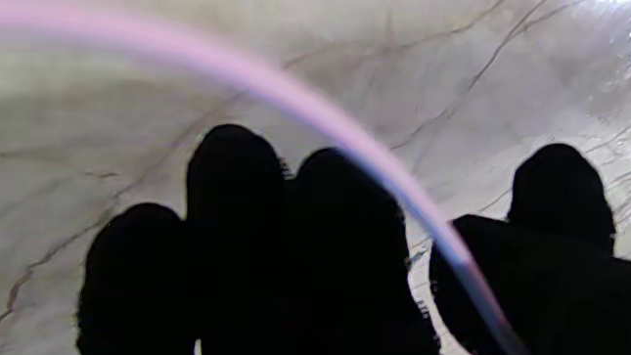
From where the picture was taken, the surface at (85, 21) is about 4.0 inches away.
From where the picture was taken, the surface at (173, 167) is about 5.3 inches away.
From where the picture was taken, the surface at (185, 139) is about 5.2 inches away.
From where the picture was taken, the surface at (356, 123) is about 6.0 inches away.
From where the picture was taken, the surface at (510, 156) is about 8.3 inches away.
